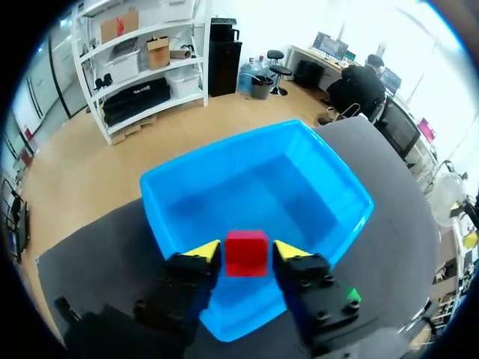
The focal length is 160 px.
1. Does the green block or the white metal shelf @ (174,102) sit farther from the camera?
white metal shelf
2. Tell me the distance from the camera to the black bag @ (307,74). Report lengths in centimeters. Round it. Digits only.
192
